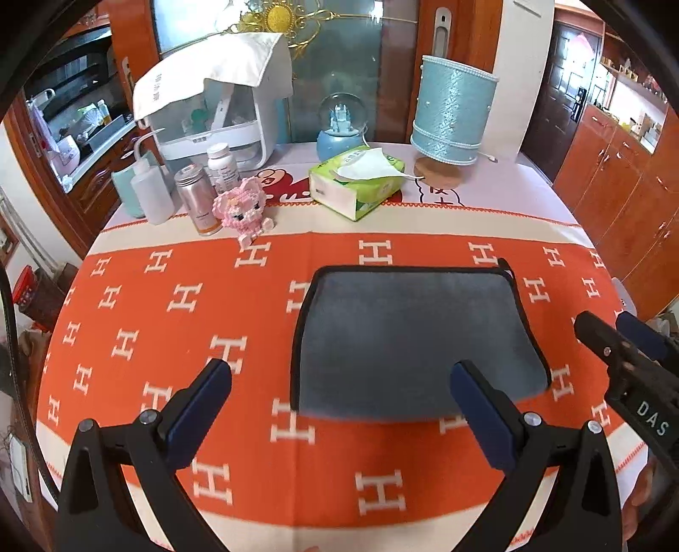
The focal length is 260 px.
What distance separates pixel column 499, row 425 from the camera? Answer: It's roughly 6.7 centimetres from the lens.
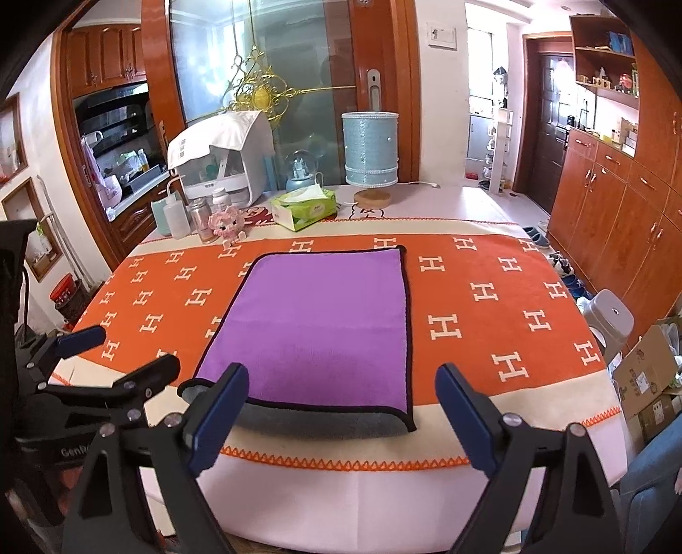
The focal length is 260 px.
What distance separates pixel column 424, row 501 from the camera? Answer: It's roughly 19.3 centimetres from the lens.
